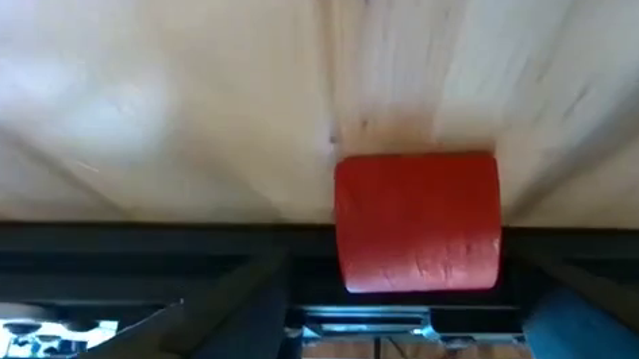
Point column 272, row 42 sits 50 millimeters from the camera.
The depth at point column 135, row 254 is 122 millimeters.
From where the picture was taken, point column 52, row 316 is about 120 millimeters away.
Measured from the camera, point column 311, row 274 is 114 millimeters away.
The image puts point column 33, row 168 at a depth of 88 millimeters.
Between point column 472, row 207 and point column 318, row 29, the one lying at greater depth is point column 472, row 207.
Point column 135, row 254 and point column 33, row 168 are 41 millimeters apart.
